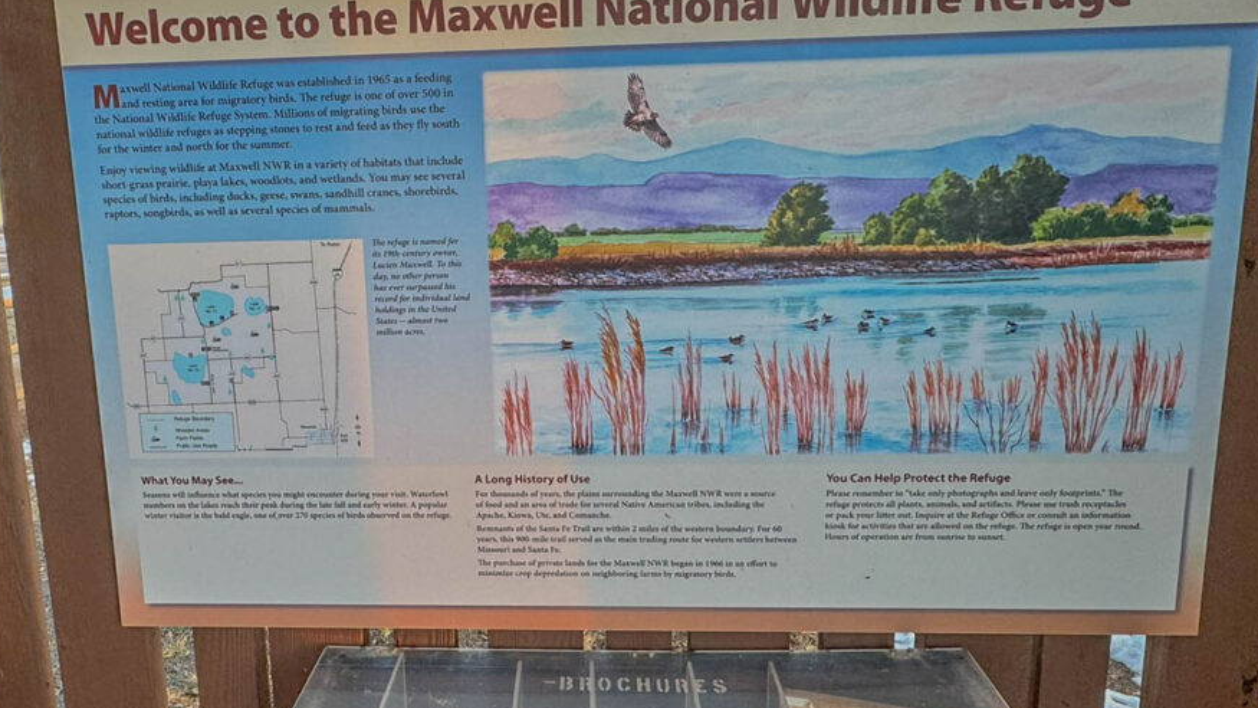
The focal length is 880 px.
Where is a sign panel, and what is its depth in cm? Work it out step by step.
Pixel: (673, 279)
Endpoints: (91, 298), (1229, 262)
Size in pixels = sqrt((1229 - 91)^2 + (298 - 262)^2) = 1139 px
Physical size: about 87.8 cm
Depth = focal length * physical size / size in pixels = 880 * 87.8 / 1139 = 67.8 cm
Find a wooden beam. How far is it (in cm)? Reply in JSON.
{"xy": [72, 449], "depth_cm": 72.4}
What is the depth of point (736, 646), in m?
0.735
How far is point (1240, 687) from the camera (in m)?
0.704
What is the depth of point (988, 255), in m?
0.664
